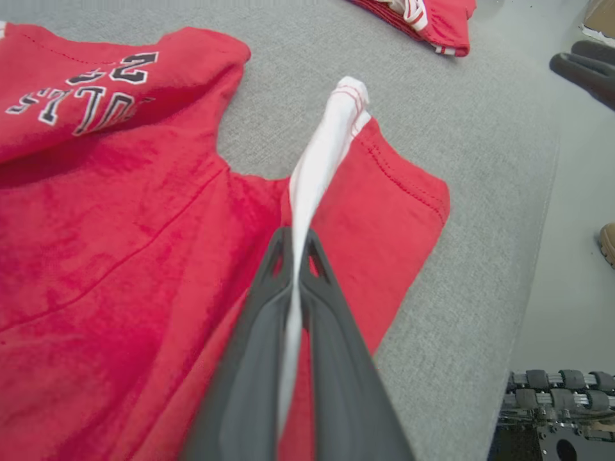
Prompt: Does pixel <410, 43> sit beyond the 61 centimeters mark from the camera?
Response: No.

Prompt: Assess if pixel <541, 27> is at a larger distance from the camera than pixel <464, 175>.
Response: Yes.

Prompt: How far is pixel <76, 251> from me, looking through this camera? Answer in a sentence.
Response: Along the camera's viewing axis, pixel <76, 251> is 10.5 centimeters out.

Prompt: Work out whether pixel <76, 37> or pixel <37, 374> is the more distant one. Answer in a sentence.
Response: Looking at pixel <76, 37> and pixel <37, 374>, the one further back is pixel <76, 37>.

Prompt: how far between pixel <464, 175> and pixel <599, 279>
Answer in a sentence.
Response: From pixel <464, 175> to pixel <599, 279> it is 74.0 centimeters.

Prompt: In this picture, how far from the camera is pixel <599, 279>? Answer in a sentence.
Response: In camera coordinates, pixel <599, 279> has a depth of 70.8 centimeters.

